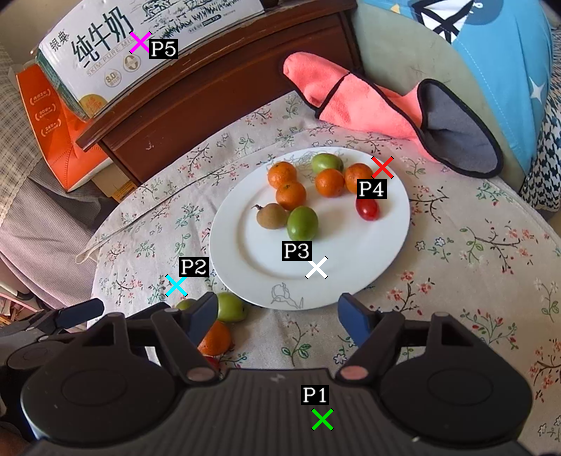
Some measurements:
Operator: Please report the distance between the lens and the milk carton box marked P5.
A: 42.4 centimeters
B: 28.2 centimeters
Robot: B
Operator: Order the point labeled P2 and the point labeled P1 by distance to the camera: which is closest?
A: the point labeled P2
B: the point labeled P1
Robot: B
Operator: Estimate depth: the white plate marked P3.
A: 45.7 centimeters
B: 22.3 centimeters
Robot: B
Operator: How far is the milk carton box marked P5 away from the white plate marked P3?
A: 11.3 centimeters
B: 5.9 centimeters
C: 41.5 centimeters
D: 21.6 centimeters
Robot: C
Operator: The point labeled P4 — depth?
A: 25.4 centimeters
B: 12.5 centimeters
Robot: A
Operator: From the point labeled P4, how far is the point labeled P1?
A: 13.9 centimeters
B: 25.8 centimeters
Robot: B
